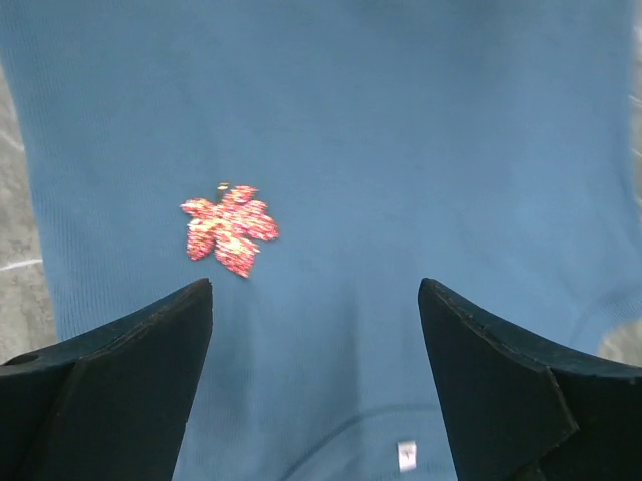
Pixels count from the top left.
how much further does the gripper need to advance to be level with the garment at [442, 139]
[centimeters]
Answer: Roughly 10.2 centimeters ahead of the tips.
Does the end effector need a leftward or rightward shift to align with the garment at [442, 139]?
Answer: Confirmed: right.
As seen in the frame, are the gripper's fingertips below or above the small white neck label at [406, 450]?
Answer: The gripper's fingertips appear above the small white neck label at [406, 450] in the frame.
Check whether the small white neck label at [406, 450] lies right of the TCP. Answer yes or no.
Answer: Yes.
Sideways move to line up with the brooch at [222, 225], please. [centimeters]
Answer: Estimate: 4.7 centimeters left.
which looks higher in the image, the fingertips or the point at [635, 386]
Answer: The fingertips are higher in the image.
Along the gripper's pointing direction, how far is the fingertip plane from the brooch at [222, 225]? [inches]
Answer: About 1.8 inches along the axis.
